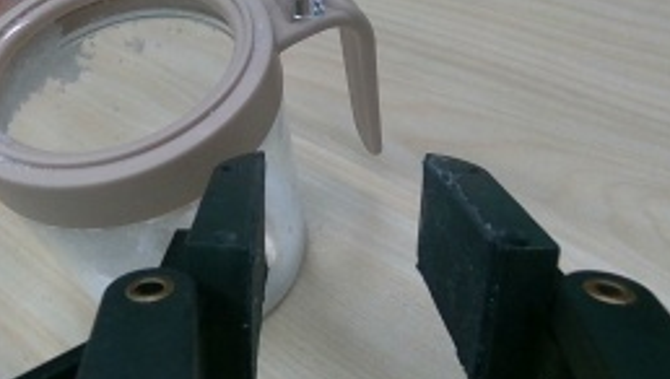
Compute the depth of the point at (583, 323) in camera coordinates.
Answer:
roughly 7 centimetres
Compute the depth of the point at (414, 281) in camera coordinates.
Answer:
roughly 19 centimetres
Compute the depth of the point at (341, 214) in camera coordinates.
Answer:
roughly 21 centimetres
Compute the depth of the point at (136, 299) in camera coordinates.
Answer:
roughly 7 centimetres
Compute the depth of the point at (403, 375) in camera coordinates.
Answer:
roughly 18 centimetres
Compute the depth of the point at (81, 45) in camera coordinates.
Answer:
roughly 15 centimetres
